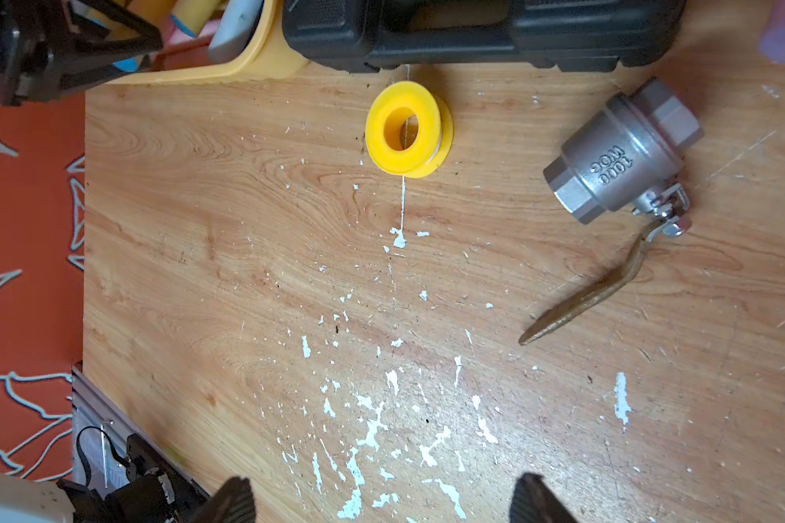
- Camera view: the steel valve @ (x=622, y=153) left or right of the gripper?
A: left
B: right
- B: right
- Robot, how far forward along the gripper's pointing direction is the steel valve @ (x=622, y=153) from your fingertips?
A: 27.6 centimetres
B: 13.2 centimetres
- B: 13.2 centimetres
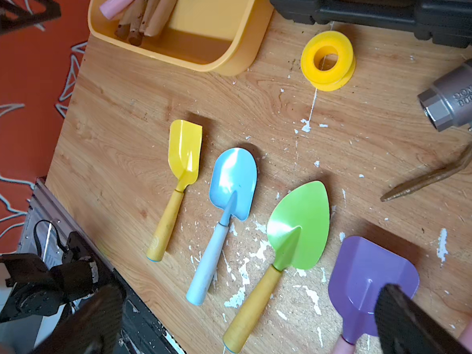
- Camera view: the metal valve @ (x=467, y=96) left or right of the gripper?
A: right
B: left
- A: right
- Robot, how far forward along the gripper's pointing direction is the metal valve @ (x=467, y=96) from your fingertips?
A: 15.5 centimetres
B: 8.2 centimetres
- A: 15.5 centimetres
